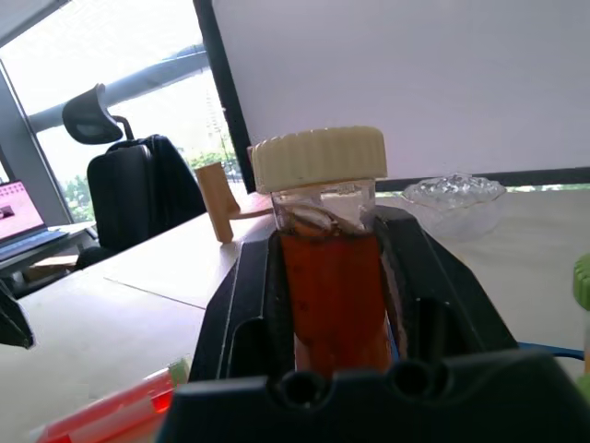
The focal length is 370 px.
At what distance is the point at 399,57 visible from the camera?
2.194 feet

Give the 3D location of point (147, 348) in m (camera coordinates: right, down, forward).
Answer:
(-0.156, 0.140, 0.398)

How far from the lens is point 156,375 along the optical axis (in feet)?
0.95

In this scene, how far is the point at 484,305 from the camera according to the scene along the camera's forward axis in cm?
6.7

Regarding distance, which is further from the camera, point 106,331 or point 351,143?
point 106,331

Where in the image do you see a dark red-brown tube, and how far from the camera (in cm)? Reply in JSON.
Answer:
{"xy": [335, 295], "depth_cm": 8.7}

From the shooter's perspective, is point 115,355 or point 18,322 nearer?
point 18,322

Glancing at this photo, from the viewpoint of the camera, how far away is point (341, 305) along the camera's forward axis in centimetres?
8.8

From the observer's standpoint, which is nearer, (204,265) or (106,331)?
(106,331)

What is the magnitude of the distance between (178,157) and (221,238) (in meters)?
0.58

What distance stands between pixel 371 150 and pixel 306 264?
30mm

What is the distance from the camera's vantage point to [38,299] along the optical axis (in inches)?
24.05

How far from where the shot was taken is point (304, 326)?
9.0cm

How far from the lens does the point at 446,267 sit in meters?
0.07

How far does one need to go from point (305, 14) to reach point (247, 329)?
825 millimetres

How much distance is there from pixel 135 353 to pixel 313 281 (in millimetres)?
374

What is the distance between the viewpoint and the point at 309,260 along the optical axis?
8.7cm

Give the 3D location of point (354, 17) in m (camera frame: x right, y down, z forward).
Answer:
(0.126, -0.392, 0.695)
